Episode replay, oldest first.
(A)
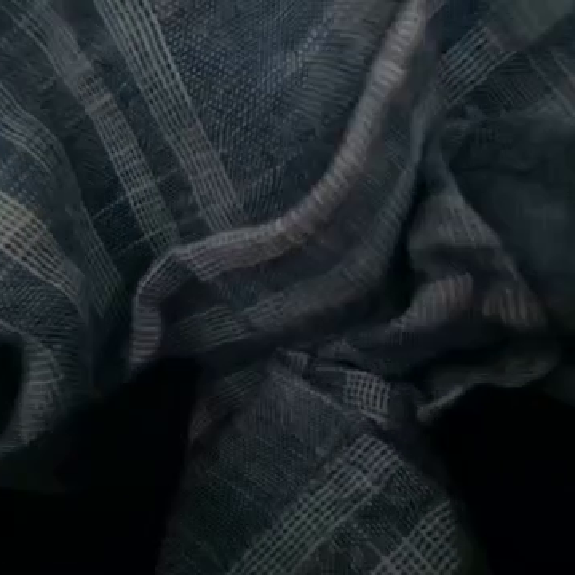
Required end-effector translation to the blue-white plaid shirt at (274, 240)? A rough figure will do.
1 cm to the left / 3 cm up / 1 cm back.

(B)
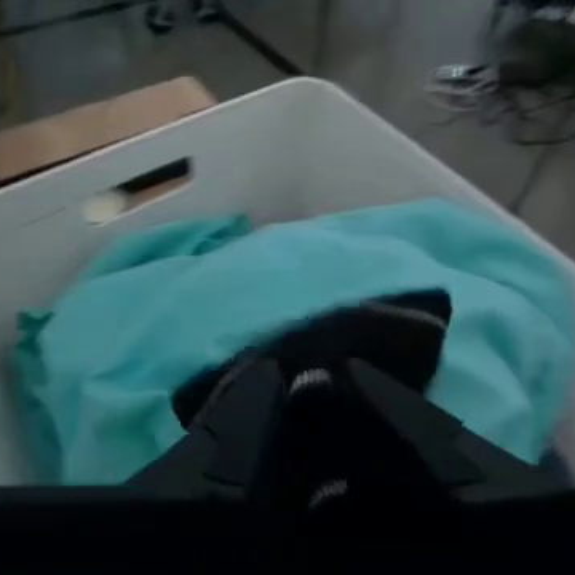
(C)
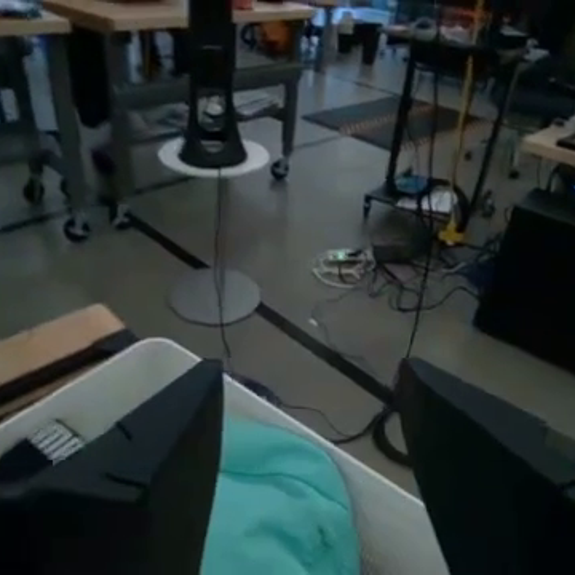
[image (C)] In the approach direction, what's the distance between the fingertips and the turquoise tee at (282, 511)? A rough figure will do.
About 19 cm.

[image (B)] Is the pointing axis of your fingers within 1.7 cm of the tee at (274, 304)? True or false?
False.

